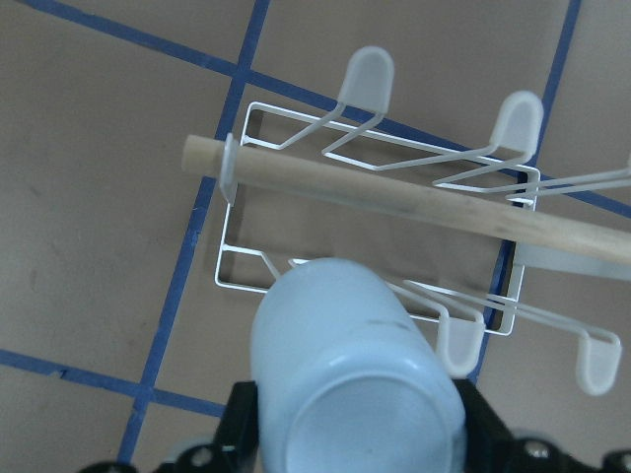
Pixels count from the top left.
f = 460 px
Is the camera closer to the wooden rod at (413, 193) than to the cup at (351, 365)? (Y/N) N
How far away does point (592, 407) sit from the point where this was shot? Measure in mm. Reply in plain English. Point (592, 407) has a depth from the camera of 375 mm.
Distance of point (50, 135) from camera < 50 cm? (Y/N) Y
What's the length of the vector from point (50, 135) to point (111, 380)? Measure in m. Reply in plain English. The 3D distance between point (50, 135) and point (111, 380) comes to 0.17 m.
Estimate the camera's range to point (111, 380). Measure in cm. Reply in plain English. From the viewpoint of this photo, point (111, 380) is 32 cm away.
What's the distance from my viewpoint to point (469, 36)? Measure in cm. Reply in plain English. From the viewpoint of this photo, point (469, 36) is 36 cm away.
